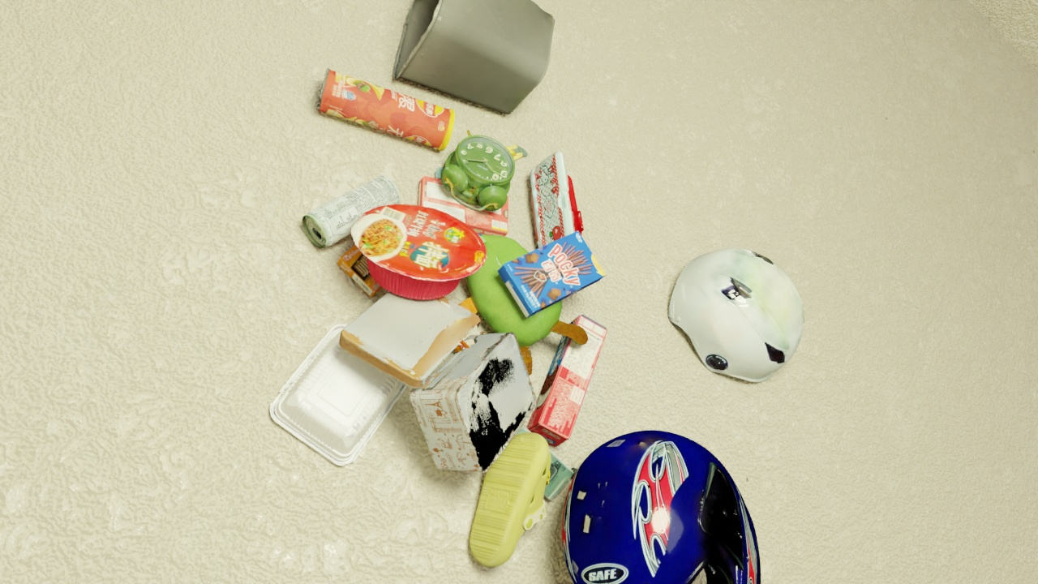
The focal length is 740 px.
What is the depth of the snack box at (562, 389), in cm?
116.5
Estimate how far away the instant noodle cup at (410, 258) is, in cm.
107.5
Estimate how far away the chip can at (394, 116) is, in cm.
121.4
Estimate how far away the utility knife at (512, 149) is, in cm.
129.0
